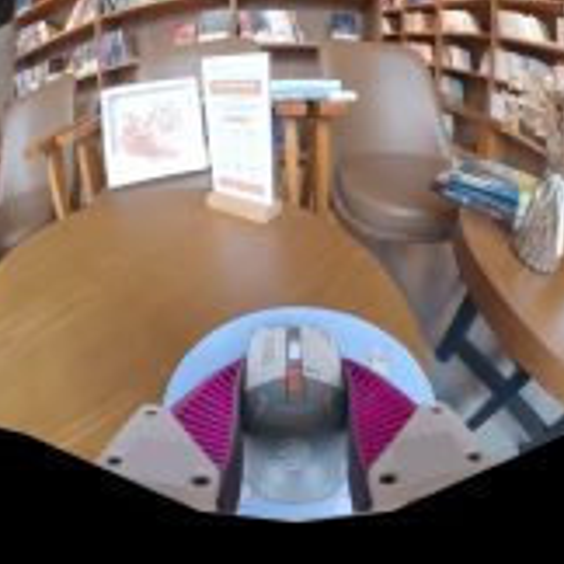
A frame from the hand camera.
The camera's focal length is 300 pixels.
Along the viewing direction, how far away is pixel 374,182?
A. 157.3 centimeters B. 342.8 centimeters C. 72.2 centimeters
C.
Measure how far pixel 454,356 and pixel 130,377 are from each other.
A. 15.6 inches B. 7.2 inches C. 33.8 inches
C.
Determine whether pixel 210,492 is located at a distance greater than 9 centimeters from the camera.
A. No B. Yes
A.
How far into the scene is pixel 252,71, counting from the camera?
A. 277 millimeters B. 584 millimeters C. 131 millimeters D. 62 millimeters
A.
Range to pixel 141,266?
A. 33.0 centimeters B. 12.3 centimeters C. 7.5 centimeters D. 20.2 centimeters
A.
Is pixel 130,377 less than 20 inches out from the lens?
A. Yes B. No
A.
